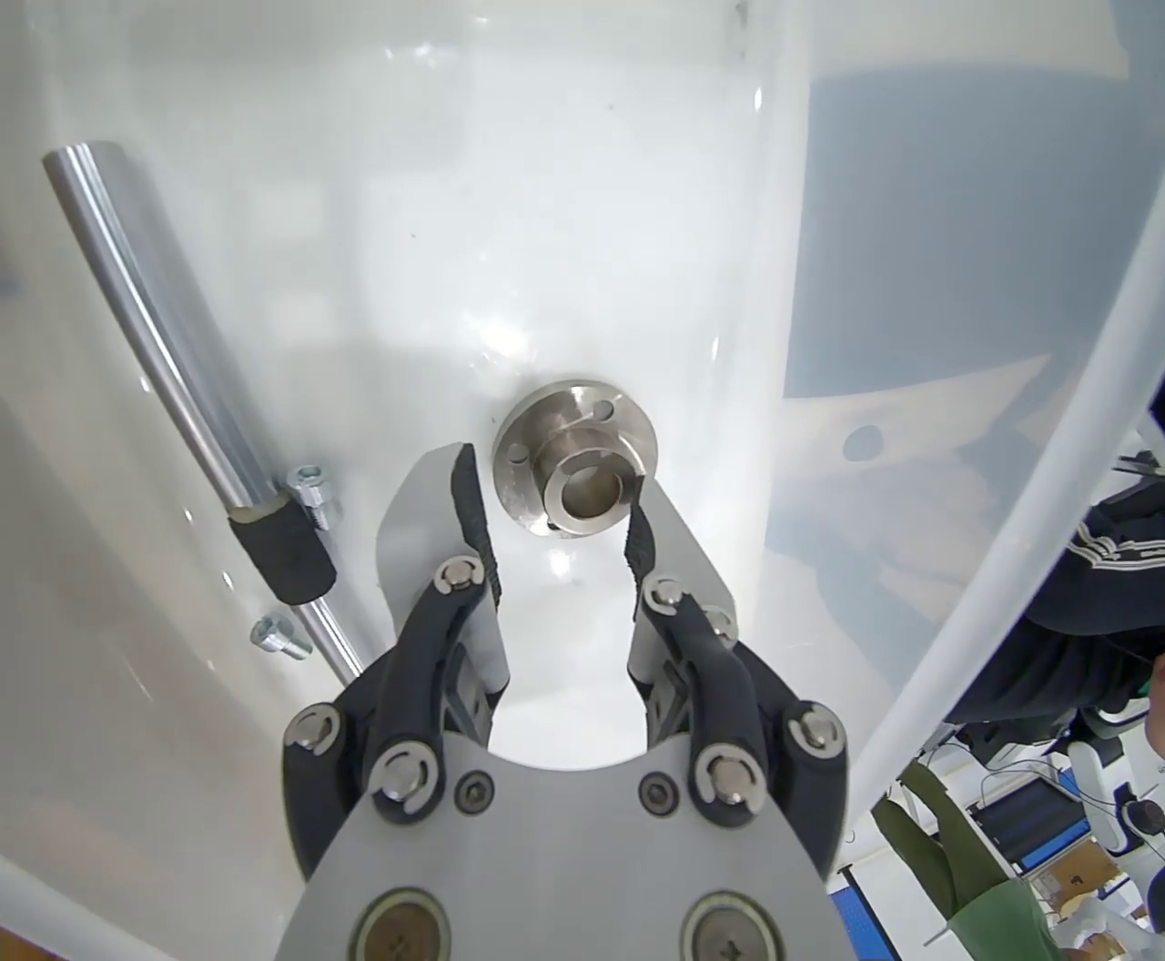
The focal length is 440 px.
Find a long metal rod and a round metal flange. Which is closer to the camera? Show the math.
Long metal rod: at (123, 235), depth: about 9.4 cm
Round metal flange: at (572, 449), depth: about 12.9 cm
Depths: 9.4 < 12.9
Closer: long metal rod
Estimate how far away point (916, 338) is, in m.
0.154
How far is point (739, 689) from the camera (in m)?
0.072
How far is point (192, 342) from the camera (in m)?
0.112
